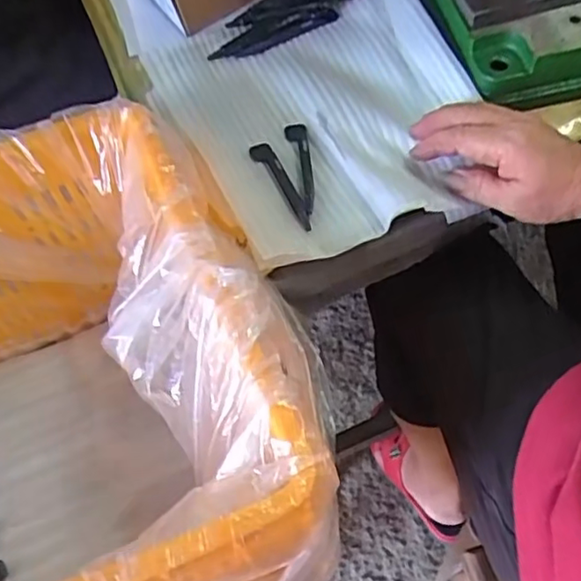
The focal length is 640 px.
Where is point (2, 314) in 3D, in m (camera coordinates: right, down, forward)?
(-0.260, 0.024, 0.586)

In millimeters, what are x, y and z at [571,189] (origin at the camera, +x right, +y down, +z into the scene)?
(180, -63, 411)

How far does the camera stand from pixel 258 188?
470 millimetres

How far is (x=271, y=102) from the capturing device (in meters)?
0.521

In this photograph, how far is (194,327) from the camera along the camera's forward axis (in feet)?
1.312

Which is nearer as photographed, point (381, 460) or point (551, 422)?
point (551, 422)

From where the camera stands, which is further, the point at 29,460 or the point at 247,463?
the point at 29,460

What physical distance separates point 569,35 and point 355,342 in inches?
23.68

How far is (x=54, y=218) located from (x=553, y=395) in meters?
0.397

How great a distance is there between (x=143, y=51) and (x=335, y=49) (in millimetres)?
165

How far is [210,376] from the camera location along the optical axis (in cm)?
39.1

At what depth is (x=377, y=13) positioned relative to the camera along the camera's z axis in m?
0.545

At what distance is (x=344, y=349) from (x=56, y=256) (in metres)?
0.534

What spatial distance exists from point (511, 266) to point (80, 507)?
16.68 inches

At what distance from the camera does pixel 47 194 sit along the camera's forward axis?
0.503 m

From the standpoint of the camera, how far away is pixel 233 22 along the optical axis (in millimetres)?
569

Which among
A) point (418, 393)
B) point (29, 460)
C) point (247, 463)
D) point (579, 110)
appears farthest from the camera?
point (418, 393)

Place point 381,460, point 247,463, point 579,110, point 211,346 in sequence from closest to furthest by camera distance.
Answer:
point 247,463
point 211,346
point 579,110
point 381,460

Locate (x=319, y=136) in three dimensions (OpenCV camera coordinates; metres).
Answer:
(0.022, -0.113, 0.491)

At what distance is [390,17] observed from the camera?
0.540 meters

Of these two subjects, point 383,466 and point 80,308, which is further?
point 383,466

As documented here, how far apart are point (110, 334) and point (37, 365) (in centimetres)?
22.4

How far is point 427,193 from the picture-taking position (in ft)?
1.446
